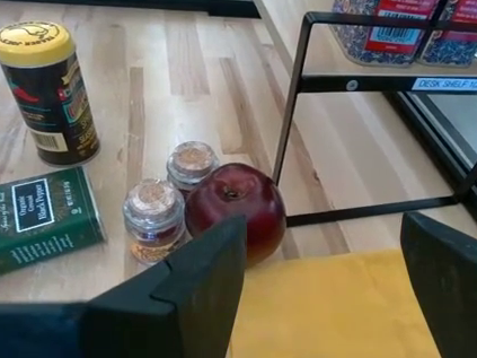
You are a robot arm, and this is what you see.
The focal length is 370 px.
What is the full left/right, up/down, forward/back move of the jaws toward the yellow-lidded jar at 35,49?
18.4 centimeters to the left; 4.6 centimeters up; 16.2 centimeters forward
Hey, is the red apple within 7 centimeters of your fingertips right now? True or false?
false
